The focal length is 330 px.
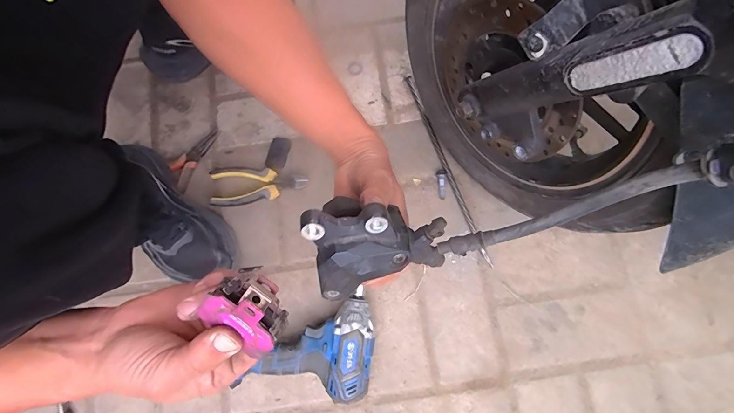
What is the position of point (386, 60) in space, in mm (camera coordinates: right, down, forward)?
(34, -252, 568)

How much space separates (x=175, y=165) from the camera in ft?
1.740

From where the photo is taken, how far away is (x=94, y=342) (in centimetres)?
22.0

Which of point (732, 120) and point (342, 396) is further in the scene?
point (342, 396)

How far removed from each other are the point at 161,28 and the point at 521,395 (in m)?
0.746

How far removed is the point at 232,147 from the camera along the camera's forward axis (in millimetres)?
547

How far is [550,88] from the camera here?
0.764ft

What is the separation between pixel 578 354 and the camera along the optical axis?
458 mm

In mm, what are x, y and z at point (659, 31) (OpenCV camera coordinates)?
(142, -85, 159)

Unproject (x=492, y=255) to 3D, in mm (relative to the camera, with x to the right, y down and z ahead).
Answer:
(188, 73, 488)

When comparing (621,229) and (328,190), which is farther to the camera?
(328,190)

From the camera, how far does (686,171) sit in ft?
0.564

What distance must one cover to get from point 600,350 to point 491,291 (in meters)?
0.163

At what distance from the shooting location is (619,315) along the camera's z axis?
0.465m

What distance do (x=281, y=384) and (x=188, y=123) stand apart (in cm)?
44.4

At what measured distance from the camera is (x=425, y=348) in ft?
1.541

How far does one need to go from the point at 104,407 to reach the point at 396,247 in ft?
1.730

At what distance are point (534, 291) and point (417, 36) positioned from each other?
1.287ft

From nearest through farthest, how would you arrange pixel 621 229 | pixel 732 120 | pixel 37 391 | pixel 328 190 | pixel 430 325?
pixel 732 120 → pixel 37 391 → pixel 621 229 → pixel 430 325 → pixel 328 190

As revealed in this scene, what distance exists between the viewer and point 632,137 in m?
0.296

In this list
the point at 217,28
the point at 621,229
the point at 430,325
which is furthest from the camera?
the point at 430,325

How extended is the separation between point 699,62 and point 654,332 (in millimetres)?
465

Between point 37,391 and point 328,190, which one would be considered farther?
point 328,190
